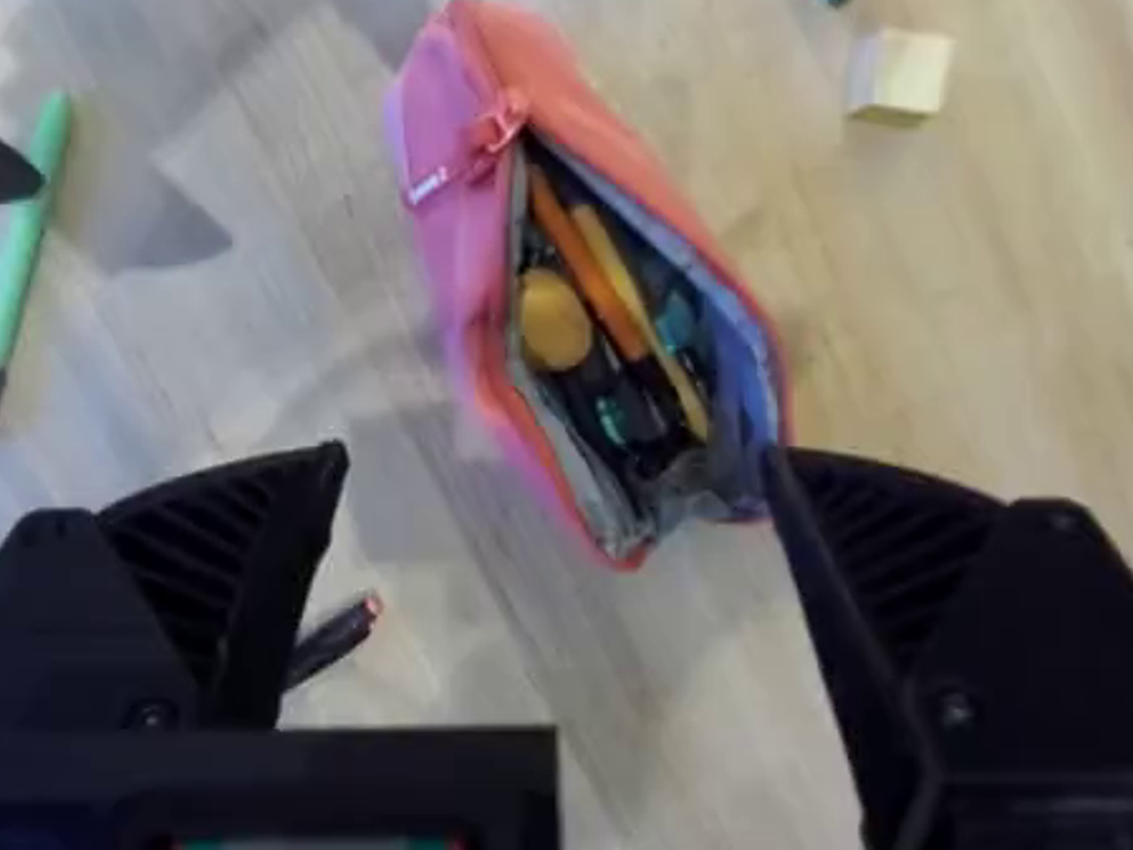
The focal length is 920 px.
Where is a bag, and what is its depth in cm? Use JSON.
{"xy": [611, 336], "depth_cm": 37.0}
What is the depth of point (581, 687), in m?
0.423
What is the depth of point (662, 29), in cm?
38.9
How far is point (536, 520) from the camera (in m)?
0.411
